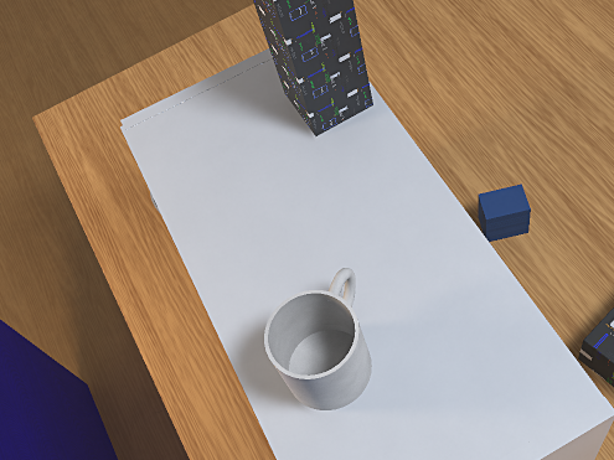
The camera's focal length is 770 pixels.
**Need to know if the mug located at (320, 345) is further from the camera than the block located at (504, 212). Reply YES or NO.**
NO

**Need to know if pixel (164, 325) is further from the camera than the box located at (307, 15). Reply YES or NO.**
YES

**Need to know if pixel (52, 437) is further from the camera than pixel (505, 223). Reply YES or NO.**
YES

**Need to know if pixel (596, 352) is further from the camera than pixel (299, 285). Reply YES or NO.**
YES

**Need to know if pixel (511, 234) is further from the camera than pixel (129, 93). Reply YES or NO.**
NO

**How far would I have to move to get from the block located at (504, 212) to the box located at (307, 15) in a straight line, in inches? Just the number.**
18.1

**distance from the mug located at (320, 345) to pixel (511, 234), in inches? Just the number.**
18.9

